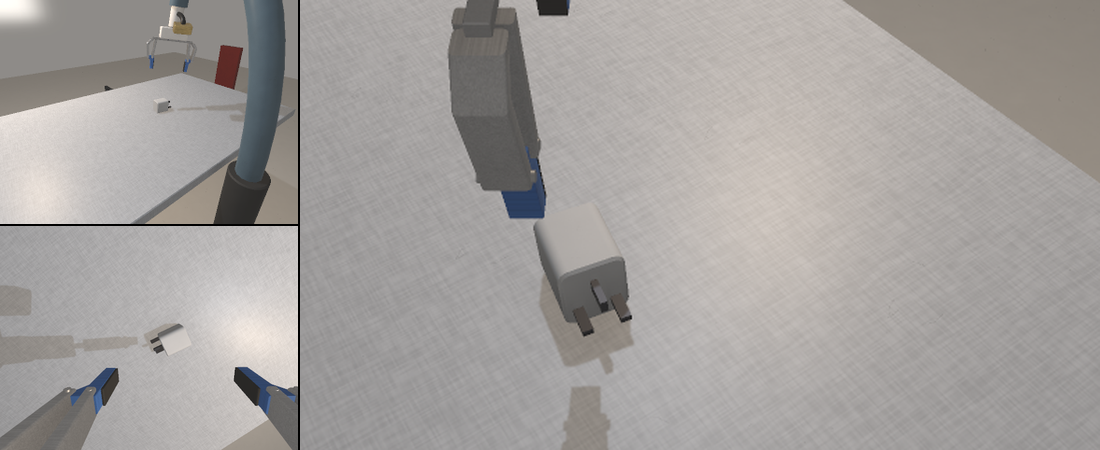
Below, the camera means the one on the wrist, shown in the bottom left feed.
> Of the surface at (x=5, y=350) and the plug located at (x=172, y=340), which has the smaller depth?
The plug located at (x=172, y=340).
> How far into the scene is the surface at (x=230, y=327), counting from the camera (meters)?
0.289 m.
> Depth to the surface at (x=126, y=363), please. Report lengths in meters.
0.304 m.
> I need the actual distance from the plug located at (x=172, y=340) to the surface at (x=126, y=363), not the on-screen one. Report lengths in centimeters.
11.2 cm.
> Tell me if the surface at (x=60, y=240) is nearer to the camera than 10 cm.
No.
